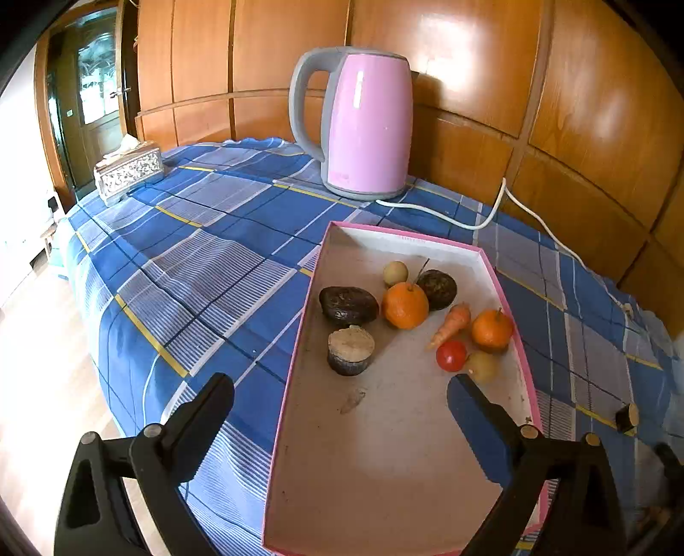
From the camera's viewpoint, is the point at (206, 351) closer in than the point at (420, 227)? Answer in JSON. Answer: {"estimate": true}
From the camera's viewpoint, is the point at (509, 400) closer in than the point at (411, 278)? Answer in JSON. Answer: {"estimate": true}
From the camera's viewpoint, is the point at (239, 323) closer in than the point at (367, 249)? Answer in JSON. Answer: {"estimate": true}
Distance of the point at (411, 278) relative to the point at (239, 323)? In mm, please. Answer in JSON. Answer: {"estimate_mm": 183}
How much distance lies between the point at (459, 258) and the point at (509, 400), point to point? In mm, please. Answer in JSON. Answer: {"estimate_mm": 178}
I need to know: is the point at (459, 258) over 400 millimeters from the camera? Answer in JSON. Answer: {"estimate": false}
If I drew a straight line from the point at (367, 249) to the point at (206, 351), how long would it be? In mm, please. Answer in JSON. Answer: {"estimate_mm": 206}
